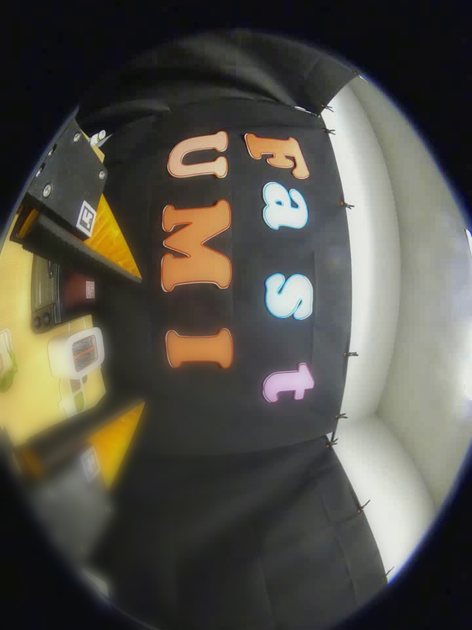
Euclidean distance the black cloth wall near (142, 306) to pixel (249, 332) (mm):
478
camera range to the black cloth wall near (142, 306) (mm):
735
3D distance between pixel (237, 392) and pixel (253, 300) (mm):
388
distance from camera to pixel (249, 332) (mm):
832
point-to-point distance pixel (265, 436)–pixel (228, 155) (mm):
1306
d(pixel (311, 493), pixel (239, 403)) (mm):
636
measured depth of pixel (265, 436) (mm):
919
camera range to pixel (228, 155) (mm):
735
